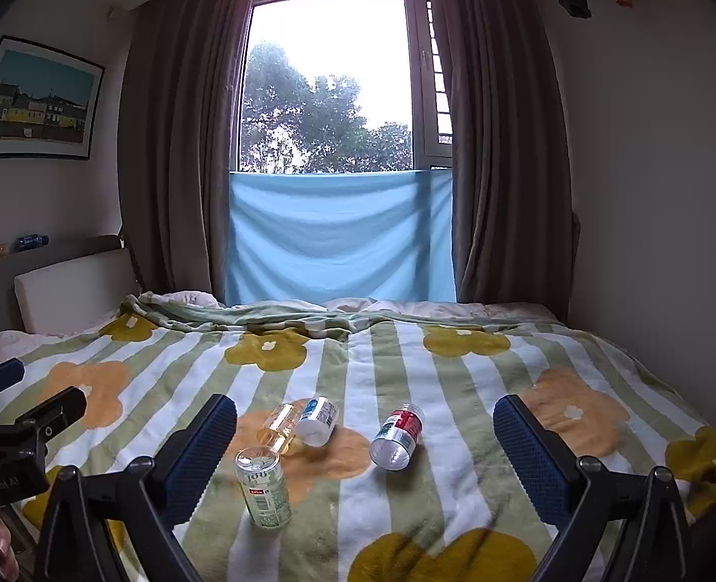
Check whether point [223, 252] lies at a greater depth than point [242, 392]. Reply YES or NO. YES
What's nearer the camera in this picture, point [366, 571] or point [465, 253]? point [366, 571]
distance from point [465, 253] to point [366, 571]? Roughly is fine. approximately 1.2 m
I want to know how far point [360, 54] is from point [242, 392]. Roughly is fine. approximately 1.6 m
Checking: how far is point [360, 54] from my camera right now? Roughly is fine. approximately 1.2 m
